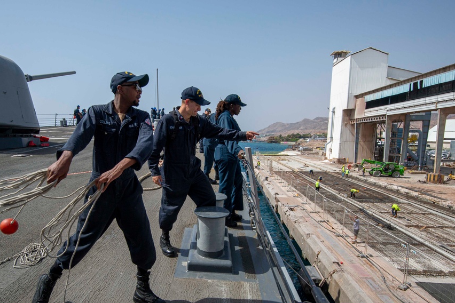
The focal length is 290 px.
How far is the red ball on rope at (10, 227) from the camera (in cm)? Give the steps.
Opposite edges: (0, 226), (18, 226)
Actual size: about 13.1 cm
Size in pixels = 18 - 0 = 18 px
Distance = focal length * actual size / size in pixels = 290 * 13.1 / 18 = 211.1 cm
